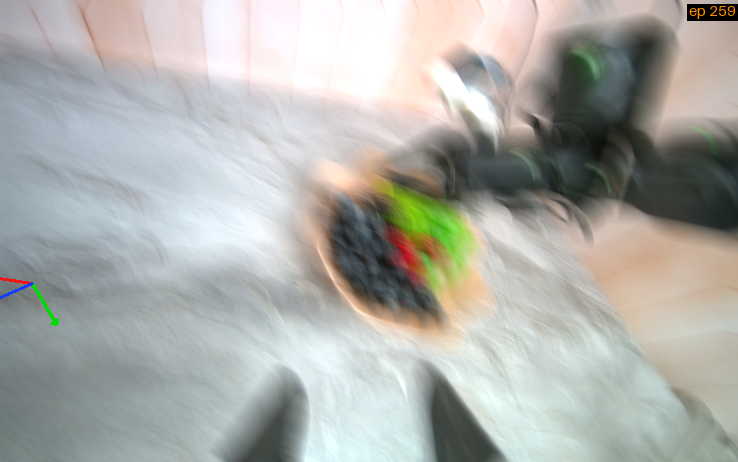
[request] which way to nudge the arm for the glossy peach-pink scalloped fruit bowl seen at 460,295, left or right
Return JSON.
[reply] {"value": "right"}
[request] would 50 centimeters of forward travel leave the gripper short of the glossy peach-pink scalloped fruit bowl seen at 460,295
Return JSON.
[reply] {"value": false}
